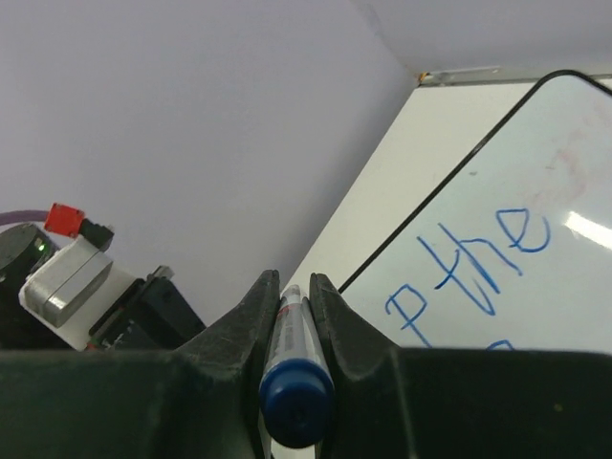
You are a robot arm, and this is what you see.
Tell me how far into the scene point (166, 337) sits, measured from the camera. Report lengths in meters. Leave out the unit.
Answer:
0.280
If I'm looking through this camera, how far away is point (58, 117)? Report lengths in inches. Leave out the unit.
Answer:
24.8
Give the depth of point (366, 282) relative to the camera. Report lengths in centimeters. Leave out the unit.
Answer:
41.7
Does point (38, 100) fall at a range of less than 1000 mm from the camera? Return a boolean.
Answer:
True
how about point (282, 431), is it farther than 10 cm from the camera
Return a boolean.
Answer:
False
